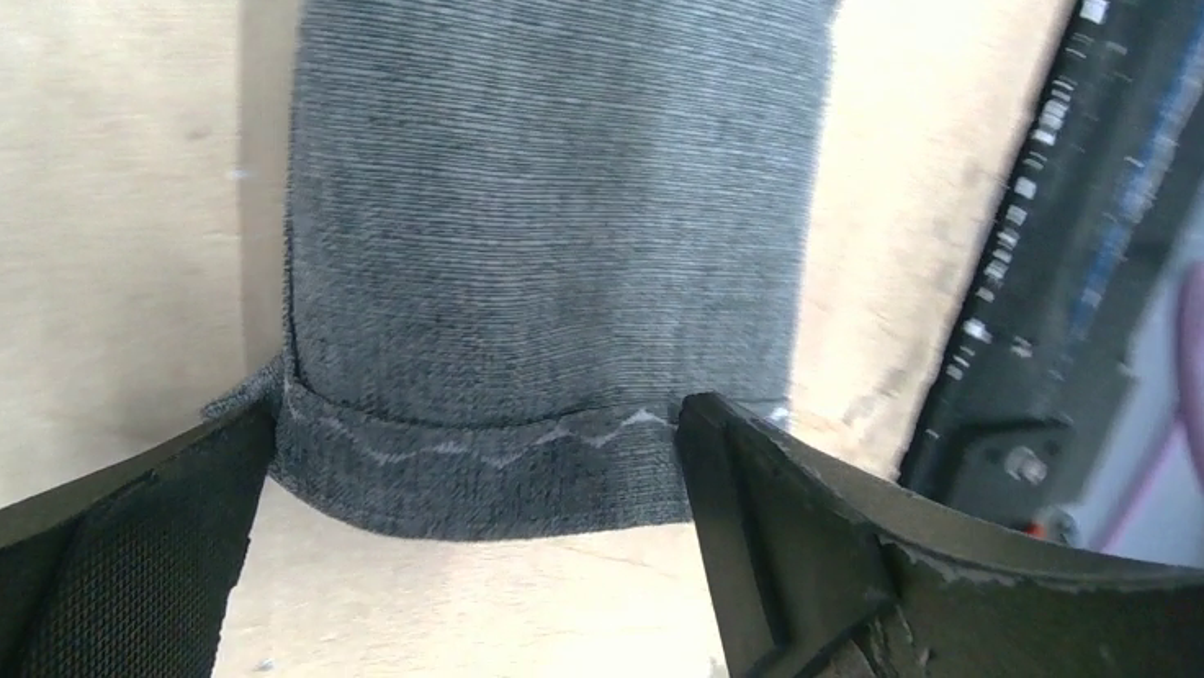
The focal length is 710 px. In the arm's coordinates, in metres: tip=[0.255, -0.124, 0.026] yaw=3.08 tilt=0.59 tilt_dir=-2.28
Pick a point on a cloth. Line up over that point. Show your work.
Cloth: at (560, 81)
Going straight down, the gripper lands at: (482, 407)
Error right in the image ~ 0.021 m
Error up in the image ~ 0.065 m
Image right, in the arm's axes = (cos(yaw), sin(yaw)) = (cos(3.08), sin(3.08)) = (-0.998, 0.062)
Image up, in the arm's axes = (-sin(yaw), cos(yaw)) = (-0.062, -0.998)
Move = error right * image right + error up * image up = 0.021 * (-0.998, 0.062) + 0.065 * (-0.062, -0.998) = (-0.025, -0.064) m
New position = tip + move = (0.255, -0.124) + (-0.025, -0.064) = (0.230, -0.188) m
Length of the move = sqrt((-0.025)**2 + (-0.064)**2) = 0.069 m
Lined up before the move (within 0.02 m)? 0.069 >= 0.02, so no
